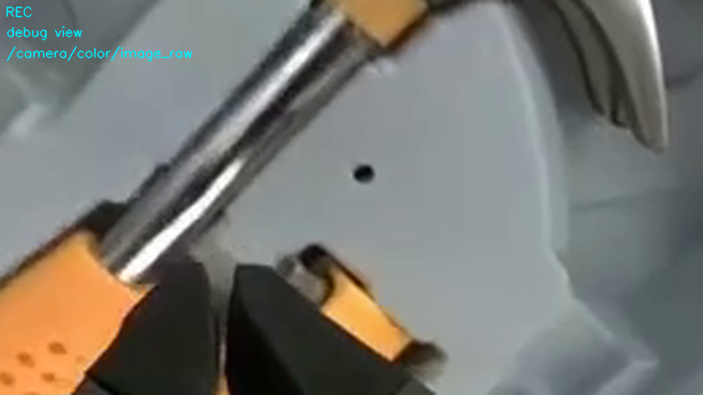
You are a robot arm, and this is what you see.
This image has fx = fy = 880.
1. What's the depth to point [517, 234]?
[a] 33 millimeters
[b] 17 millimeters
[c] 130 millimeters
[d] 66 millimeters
c
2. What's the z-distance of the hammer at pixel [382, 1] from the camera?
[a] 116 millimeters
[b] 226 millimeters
a
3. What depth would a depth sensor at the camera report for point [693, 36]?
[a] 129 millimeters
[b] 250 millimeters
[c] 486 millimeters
a
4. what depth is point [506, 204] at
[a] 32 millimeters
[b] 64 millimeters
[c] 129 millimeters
c
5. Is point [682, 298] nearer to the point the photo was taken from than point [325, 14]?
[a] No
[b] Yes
a
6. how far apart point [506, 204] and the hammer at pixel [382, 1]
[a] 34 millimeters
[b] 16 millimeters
a
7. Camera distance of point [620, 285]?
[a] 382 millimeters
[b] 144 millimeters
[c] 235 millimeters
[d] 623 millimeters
b
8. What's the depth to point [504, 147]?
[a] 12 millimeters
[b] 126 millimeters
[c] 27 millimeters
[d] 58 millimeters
b
